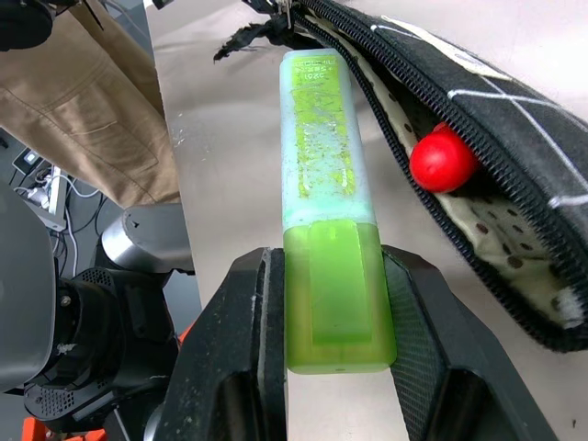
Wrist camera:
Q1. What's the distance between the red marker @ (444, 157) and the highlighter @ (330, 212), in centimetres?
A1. 3.9cm.

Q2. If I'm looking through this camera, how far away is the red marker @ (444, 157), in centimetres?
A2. 10.4cm.

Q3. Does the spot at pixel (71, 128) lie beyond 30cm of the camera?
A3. Yes.

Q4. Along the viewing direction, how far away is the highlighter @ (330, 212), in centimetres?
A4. 9.5cm.

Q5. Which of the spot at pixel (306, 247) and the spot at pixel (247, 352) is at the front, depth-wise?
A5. The spot at pixel (247, 352).

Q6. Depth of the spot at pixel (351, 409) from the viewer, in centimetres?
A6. 16.8cm.

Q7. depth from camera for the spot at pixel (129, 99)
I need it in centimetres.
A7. 74.6cm.

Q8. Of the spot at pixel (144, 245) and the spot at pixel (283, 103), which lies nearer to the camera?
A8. The spot at pixel (283, 103).

